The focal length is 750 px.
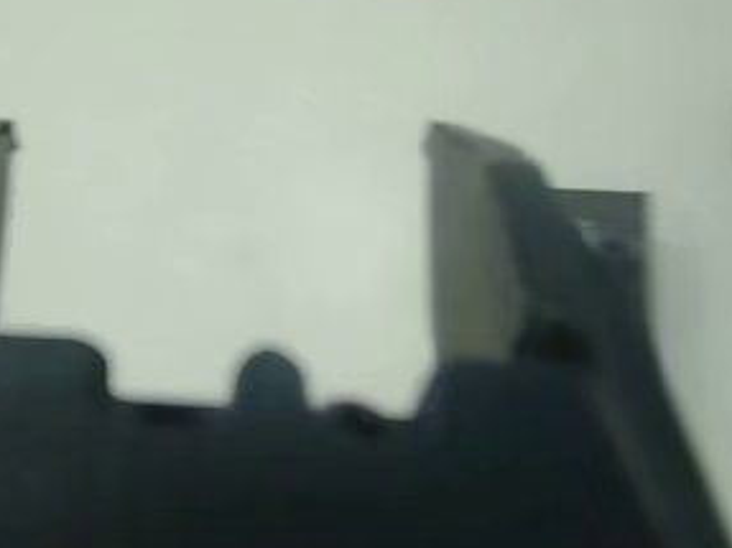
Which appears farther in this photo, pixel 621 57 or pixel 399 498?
pixel 621 57

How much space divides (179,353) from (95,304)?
4.6 cm

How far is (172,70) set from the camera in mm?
365

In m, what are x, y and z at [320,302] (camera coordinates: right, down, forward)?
(-0.016, 0.010, 0.274)

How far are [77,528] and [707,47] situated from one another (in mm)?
324

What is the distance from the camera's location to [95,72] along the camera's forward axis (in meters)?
0.377

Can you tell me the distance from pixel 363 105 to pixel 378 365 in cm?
12.5

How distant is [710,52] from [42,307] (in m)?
0.279

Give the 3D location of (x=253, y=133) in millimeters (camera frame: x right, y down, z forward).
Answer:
(-49, -62, 330)

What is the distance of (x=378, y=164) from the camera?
0.307 m

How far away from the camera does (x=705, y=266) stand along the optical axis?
0.262 metres

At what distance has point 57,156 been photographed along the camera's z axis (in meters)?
0.342

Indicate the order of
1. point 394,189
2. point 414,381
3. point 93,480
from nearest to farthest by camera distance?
point 93,480
point 414,381
point 394,189

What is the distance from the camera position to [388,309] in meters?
0.268

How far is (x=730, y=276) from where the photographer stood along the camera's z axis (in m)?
0.259

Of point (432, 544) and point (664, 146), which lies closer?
point (432, 544)

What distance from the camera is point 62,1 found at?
1.395 feet

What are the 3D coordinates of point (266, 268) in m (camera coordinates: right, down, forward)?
(-0.037, -0.002, 0.285)

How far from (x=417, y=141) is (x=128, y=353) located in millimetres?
142

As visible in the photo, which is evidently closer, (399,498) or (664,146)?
(399,498)

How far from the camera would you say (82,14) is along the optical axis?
412 mm

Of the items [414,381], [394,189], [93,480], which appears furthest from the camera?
[394,189]

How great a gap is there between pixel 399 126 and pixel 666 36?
4.28 inches
